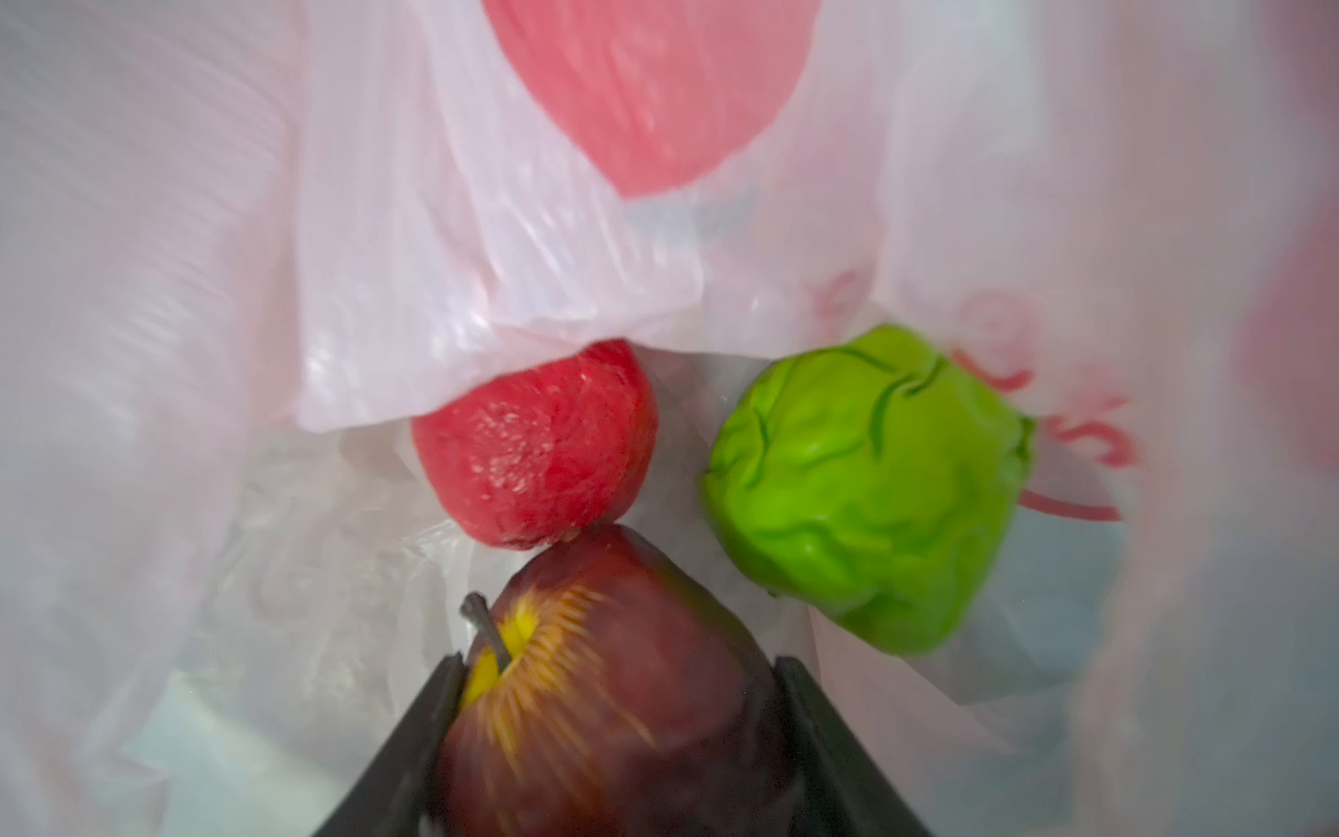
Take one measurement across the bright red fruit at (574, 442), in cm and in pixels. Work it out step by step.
True size ≈ 5.2 cm
Edges: (435, 492), (657, 413)
Apparent size = sqrt((657 - 435)^2 + (492 - 413)^2) = 236 px
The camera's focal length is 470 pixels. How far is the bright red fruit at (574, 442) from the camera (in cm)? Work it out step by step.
Depth = focal length * true size / apparent size = 470 * 5.2 / 236 = 10.4 cm
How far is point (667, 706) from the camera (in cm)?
6.9
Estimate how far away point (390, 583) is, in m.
0.14
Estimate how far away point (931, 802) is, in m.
0.15
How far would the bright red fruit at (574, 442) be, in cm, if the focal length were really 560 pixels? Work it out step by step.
Depth = focal length * true size / apparent size = 560 * 5.2 / 236 = 12.3 cm
